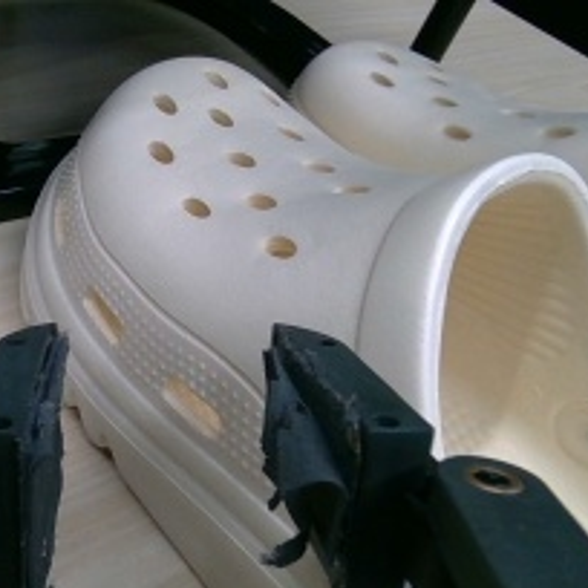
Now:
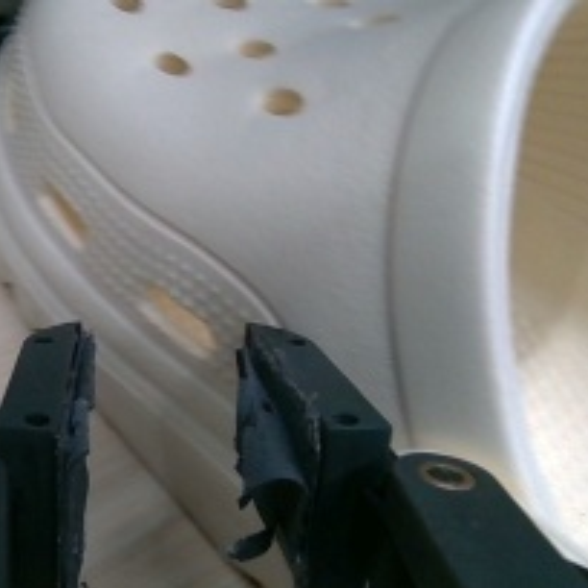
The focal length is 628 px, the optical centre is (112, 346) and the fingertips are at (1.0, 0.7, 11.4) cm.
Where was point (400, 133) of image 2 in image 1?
[365, 281]
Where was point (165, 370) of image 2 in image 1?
[181, 446]
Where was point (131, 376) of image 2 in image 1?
[151, 450]
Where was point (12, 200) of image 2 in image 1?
[60, 300]
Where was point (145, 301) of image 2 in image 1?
[167, 389]
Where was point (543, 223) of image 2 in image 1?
[485, 344]
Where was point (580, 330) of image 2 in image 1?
[515, 432]
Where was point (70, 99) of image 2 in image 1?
[111, 229]
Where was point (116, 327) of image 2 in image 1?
[142, 409]
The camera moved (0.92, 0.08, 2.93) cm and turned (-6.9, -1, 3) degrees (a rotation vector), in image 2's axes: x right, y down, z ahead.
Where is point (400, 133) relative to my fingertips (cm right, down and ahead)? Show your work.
Same point in image 1: (365, 281)
Lens distortion: small
With the camera's turn undone = (365, 281) rotated by (6.9, 1, -3) degrees = (378, 189)
Parallax in y = 189 - 133 = 56 px
Pixels from centre = 189 - 346 = -157 px
Depth = (focal length * move down - pixels from centre * move ahead) / parallax = (628 * 0.08 - (-157) * 2.93) / 56 = (50.24 - (-460.01)) / 56 = 510.25 / 56 = 9.1 cm
Right of the camera = (x - centre x) * depth / focal length = (400 - 112) * 9.1 / 628 = 4.2 cm
Down from the camera = (y - centre y) * depth / focal length = (133 - 346) * 9.1 / 628 = -3.1 cm
Offset = (right, down, depth) - fingertips = (4.2, -3.1, 9.1) - (1.0, 0.7, 11.4) = (3.2, -3.8, -2.3) cm
Between the fingers? no
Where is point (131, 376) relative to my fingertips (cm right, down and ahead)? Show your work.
Same point in image 1: (151, 450)
Lens distortion: small
With the camera's turn undone = (151, 450) rotated by (6.9, 1, -3) degrees = (165, 371)
Parallax in x = 165 - 131 = 34 px
Pixels from centre = 165 - 112 = 53 px
Depth = (focal length * move right - pixels from centre * move ahead) / parallax = (628 * 0.92 - 53 * 2.93) / 34 = (577.76 - 155.29) / 34 = 422.47 / 34 = 12.4 cm
Right of the camera = (x - centre x) * depth / focal length = (131 - 112) * 12.4 / 628 = 0.4 cm
Down from the camera = (y - centre y) * depth / focal length = (376 - 346) * 12.4 / 628 = 0.6 cm
Offset = (right, down, depth) - fingertips = (0.4, 0.6, 12.4) - (1.0, 0.7, 11.4) = (-0.6, -0.1, 1.0) cm
Between the fingers? maybe
